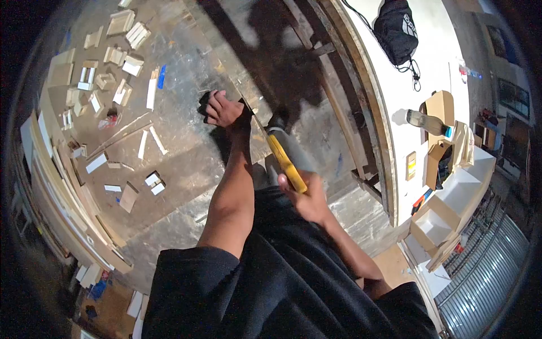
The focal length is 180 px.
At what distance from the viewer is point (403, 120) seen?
0.608m

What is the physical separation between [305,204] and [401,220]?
1114 mm

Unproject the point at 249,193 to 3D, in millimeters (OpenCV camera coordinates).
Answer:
(-48, 48, 332)

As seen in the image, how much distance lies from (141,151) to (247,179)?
416 millimetres

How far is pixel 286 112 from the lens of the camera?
1.220m

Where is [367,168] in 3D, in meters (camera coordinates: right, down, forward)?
(0.918, 0.002, 1.546)

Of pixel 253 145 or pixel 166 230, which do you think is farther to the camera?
pixel 166 230

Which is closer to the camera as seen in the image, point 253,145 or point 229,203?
point 229,203

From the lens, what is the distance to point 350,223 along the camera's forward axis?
1.758 meters

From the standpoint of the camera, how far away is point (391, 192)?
837 millimetres

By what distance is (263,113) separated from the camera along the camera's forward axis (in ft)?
3.920

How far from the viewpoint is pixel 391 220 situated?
971mm

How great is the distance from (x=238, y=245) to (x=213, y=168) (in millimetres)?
364

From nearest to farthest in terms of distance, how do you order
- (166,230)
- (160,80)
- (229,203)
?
(229,203)
(160,80)
(166,230)

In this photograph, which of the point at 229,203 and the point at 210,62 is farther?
the point at 210,62

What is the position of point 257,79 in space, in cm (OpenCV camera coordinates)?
(-11.9, -61.5, 108.5)

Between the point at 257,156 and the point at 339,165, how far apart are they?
1.127 metres

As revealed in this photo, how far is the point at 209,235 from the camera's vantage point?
0.758ft

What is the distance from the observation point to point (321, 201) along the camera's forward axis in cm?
31.4

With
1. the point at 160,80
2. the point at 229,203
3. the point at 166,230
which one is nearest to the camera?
the point at 229,203

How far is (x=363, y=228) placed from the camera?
187.5 cm

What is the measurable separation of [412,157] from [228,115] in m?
0.874

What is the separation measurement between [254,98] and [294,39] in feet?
1.763
